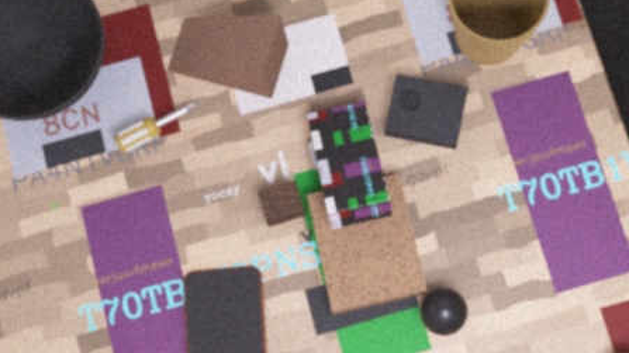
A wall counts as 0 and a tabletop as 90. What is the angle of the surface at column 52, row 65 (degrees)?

90

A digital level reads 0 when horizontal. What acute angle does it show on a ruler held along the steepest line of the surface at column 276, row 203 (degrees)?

0

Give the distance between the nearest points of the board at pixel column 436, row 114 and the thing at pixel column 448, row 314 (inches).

5.2

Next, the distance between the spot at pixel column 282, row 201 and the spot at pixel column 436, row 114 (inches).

6.5

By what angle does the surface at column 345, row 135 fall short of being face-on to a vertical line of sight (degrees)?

21

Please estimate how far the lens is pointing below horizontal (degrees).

78

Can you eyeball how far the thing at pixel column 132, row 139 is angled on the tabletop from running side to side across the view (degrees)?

28

